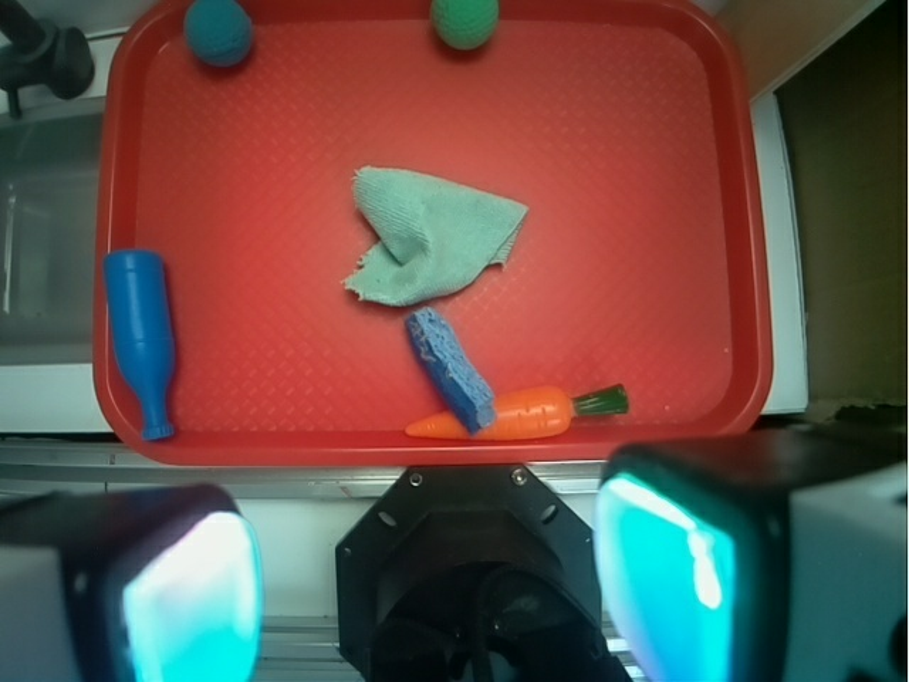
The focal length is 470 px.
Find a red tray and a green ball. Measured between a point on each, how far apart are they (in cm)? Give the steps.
Red tray: at (709, 213), depth ~ 29.3 cm
Green ball: at (466, 22), depth ~ 27.2 cm
Offset in the image plane ~ 19.2 cm
Depth offset = 29.3 - 27.2 = 2.1 cm
Straight-line distance = sqrt(offset in the image plane**2 + depth offset**2) = sqrt(19.2**2 + 2.1**2) = 19.3 cm
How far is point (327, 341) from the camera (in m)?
0.287
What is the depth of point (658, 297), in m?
0.291
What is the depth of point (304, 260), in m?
0.289
